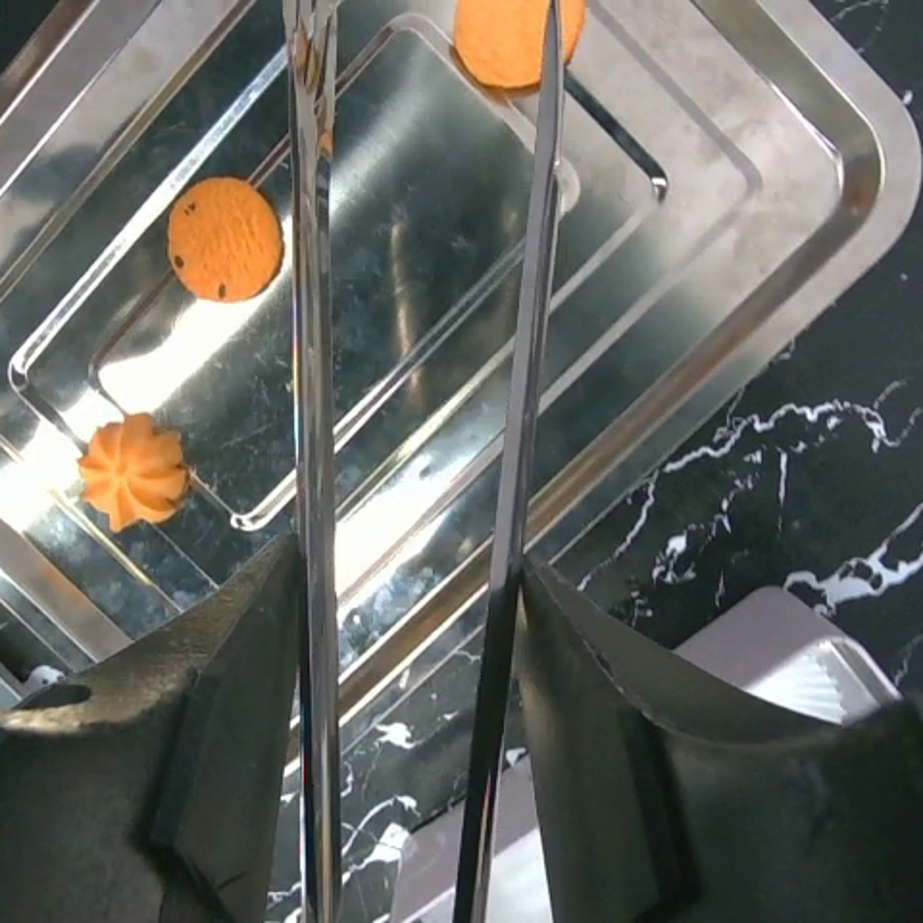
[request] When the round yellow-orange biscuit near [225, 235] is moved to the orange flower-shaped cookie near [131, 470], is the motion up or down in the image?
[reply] down
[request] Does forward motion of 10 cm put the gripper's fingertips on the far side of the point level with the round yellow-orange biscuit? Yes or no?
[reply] no
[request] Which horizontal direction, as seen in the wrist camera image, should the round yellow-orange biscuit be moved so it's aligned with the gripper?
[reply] right
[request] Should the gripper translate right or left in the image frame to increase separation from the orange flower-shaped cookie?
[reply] right
